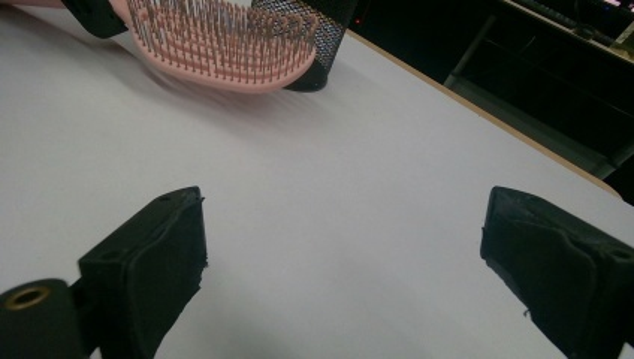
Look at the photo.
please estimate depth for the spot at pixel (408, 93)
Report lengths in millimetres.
About 367 millimetres.
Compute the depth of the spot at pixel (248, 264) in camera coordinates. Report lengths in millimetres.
About 147 millimetres.
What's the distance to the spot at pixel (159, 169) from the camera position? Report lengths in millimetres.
About 168 millimetres.
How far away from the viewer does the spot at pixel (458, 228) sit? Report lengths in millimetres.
About 219 millimetres.
